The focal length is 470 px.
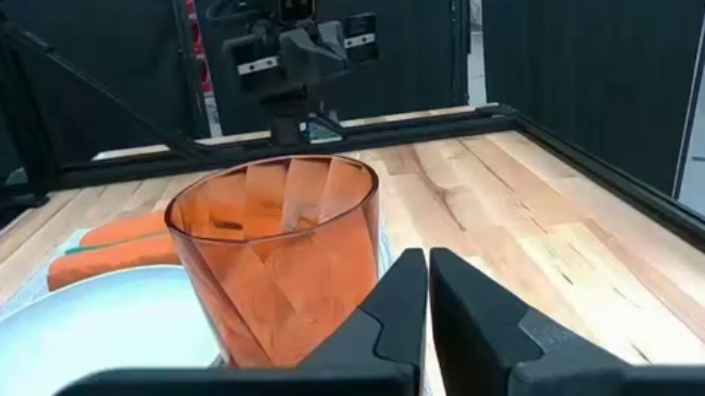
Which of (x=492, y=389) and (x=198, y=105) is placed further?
(x=198, y=105)

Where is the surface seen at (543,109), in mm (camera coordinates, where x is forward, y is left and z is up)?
(1659, -695, 322)

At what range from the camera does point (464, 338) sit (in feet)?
0.241

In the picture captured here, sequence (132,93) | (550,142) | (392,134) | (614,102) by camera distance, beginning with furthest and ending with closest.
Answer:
(614,102)
(132,93)
(392,134)
(550,142)

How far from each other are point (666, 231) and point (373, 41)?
0.377m

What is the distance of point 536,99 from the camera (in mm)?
1643

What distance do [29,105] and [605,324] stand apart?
0.751 meters

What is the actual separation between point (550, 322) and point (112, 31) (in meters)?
1.546

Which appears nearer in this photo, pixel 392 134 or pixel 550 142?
pixel 550 142

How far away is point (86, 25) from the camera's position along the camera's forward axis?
4.380 ft

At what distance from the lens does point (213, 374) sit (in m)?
0.035

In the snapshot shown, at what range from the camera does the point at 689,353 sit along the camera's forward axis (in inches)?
11.57

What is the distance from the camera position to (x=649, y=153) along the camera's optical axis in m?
1.739

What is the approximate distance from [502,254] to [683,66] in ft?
5.444

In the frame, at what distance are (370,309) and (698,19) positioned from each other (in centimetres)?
198.4

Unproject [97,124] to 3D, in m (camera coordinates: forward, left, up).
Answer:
(1.180, 0.625, 0.183)

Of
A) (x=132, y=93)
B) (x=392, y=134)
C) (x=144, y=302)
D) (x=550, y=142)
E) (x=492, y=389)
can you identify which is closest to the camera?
(x=492, y=389)

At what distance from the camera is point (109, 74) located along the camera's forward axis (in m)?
1.393

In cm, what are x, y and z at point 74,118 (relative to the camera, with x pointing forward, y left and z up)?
(116.0, 66.9, 19.3)

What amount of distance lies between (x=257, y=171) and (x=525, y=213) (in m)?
0.346

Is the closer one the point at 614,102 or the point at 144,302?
the point at 144,302

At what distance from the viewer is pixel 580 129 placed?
1693 mm

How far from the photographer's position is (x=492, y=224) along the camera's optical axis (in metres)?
0.479
